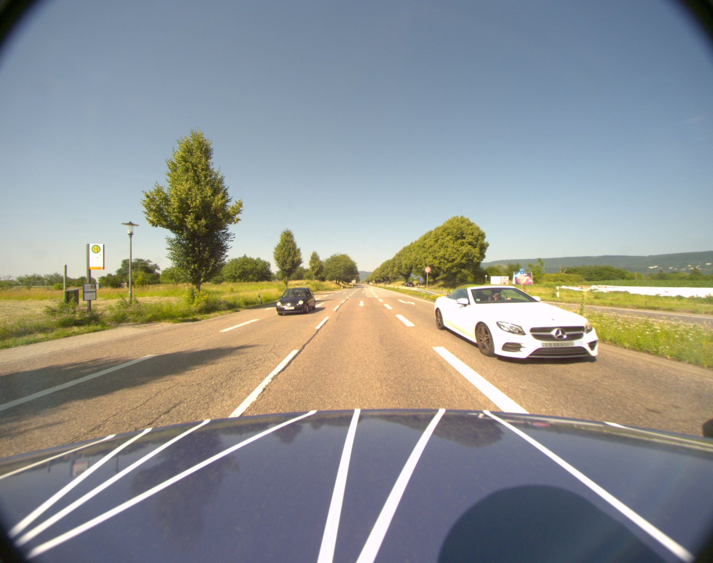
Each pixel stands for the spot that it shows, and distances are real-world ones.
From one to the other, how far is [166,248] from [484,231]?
182 ft

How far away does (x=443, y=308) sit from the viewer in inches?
295

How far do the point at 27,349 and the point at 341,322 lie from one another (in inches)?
377

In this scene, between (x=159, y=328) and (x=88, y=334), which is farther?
(x=159, y=328)

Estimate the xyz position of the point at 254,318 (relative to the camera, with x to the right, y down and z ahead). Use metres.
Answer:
(-5.37, 1.80, 13.05)

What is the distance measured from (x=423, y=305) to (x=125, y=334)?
1509 centimetres

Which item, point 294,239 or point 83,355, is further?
point 294,239

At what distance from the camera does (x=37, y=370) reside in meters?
5.55

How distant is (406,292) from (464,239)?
1142 inches

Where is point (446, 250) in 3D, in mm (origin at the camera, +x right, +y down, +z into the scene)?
(19691, -7395, 55496)

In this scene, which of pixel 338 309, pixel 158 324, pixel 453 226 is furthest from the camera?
pixel 453 226

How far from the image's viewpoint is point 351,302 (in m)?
21.2

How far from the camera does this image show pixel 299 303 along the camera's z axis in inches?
509

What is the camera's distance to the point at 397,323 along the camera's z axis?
32.6 feet

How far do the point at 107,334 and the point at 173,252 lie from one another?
7315mm

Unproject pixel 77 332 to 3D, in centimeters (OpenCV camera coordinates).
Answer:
(-1004, 173, 898)

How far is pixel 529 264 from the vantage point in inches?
2280

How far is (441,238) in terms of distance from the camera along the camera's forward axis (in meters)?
56.1

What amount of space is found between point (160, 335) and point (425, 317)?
10661mm

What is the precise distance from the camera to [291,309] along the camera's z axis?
12624 millimetres

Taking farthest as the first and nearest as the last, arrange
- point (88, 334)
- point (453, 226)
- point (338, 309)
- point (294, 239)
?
point (453, 226) → point (294, 239) → point (338, 309) → point (88, 334)

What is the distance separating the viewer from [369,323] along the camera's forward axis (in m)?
10.2

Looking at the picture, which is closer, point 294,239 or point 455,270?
point 294,239
